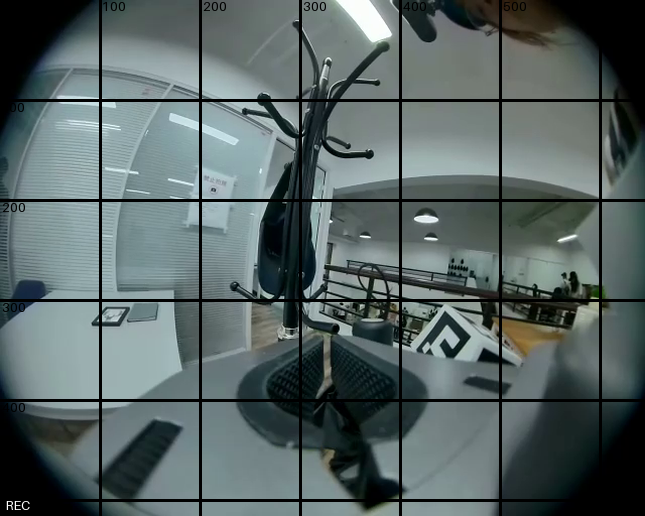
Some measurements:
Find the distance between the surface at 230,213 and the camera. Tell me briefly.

It's 1.16 m away.

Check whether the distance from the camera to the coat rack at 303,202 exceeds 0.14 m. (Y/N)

Y

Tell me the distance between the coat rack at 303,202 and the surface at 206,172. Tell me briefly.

~1.23 m

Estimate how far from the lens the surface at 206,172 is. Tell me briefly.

It's roughly 0.92 m from the lens.

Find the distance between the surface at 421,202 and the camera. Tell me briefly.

Approximately 2.56 m.

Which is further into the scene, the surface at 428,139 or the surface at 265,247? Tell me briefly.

The more distant is the surface at 428,139.

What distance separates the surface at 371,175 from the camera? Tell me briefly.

The surface at 371,175 sits about 1.77 m away.

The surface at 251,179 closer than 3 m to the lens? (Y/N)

Y

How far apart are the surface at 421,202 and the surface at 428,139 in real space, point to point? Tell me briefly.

Looks like 1.46 m.

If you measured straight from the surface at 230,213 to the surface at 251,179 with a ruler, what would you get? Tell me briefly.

0.38 m

